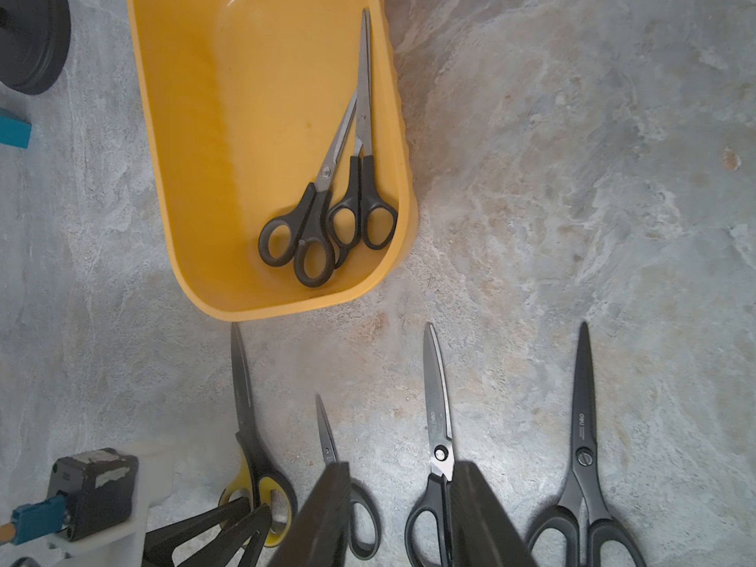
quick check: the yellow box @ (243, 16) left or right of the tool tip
left

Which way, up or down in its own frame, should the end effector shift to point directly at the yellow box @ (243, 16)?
up

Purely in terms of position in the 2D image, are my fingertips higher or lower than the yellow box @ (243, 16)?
lower

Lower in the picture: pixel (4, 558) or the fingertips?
pixel (4, 558)

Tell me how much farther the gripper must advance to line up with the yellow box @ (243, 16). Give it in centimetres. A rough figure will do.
approx. 27 cm

